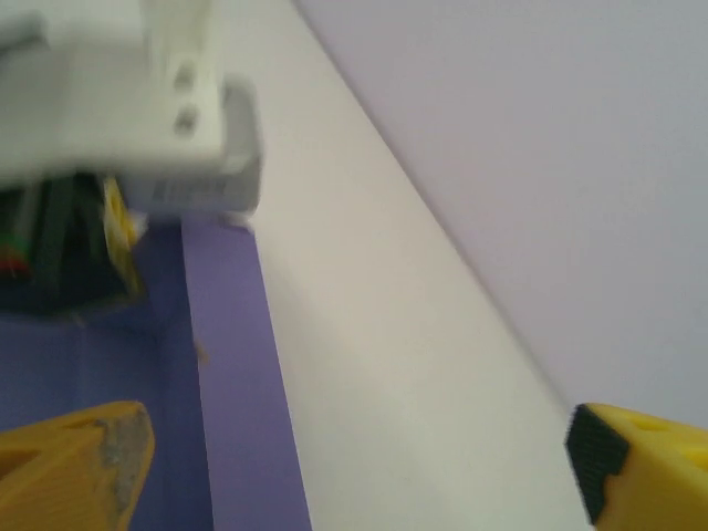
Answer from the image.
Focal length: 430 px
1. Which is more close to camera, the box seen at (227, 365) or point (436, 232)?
That would be the box seen at (227, 365).
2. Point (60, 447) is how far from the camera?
7.1 centimeters from the camera.
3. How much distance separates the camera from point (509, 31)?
Around 49.2 centimeters.
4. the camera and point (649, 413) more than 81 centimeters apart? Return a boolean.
false
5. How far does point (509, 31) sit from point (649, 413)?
Straight line: 49.9 centimeters.
